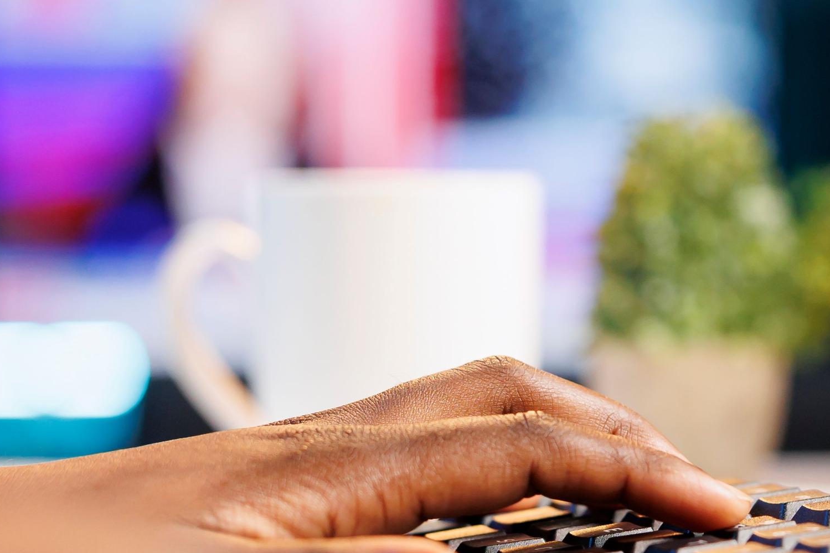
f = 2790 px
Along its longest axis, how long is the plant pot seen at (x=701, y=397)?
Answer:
about 7.1cm
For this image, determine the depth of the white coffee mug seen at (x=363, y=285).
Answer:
about 85.1cm
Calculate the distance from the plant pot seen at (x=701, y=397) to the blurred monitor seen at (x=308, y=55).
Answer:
about 157.7cm
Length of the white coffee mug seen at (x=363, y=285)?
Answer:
about 11.7cm
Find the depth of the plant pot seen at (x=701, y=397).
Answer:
about 95.2cm
